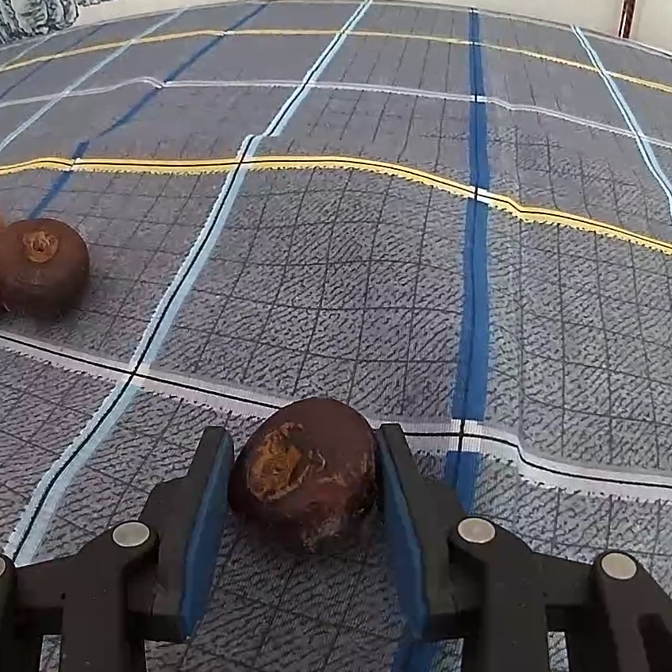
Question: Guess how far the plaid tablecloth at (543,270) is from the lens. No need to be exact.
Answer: About 7 inches.

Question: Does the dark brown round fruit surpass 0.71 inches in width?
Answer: Yes.

